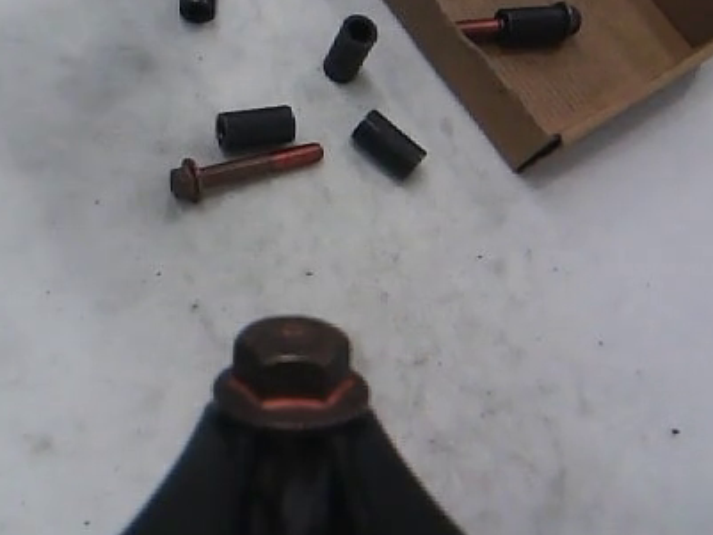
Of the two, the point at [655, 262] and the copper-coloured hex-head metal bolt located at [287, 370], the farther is the point at [655, 262].
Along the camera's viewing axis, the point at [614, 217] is 45.1 cm out.
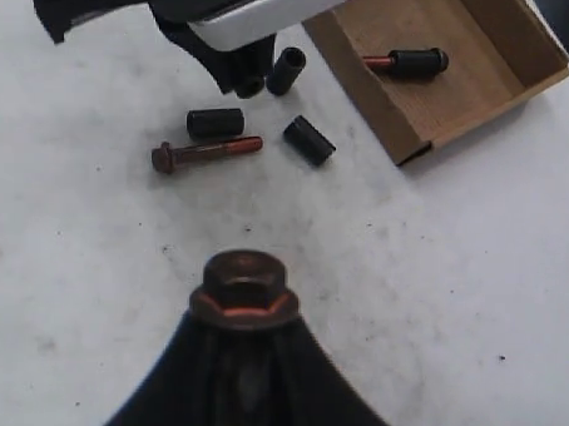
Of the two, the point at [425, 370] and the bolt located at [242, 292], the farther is the point at [425, 370].
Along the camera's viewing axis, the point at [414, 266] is 41.5 cm out.
